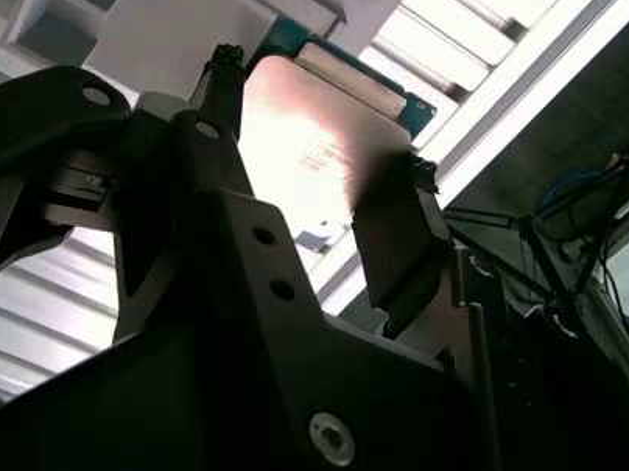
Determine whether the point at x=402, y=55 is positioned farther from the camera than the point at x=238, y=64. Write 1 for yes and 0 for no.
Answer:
1
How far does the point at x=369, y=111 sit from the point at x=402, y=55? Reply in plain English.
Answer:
A straight line from the point at x=402, y=55 to the point at x=369, y=111 would be 173 millimetres long.
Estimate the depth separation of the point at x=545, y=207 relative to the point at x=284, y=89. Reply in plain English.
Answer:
The depth of the point at x=545, y=207 minus the depth of the point at x=284, y=89 comes out to 1164 millimetres.
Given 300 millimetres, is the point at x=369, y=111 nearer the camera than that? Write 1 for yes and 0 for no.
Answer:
1
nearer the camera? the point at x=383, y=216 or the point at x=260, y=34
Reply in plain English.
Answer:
Comparing the point at x=383, y=216 and the point at x=260, y=34, the smaller distance from the camera belongs to the point at x=383, y=216.
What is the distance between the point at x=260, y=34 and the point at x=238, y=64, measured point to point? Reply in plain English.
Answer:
A straight line from the point at x=260, y=34 to the point at x=238, y=64 would be 154 millimetres long.
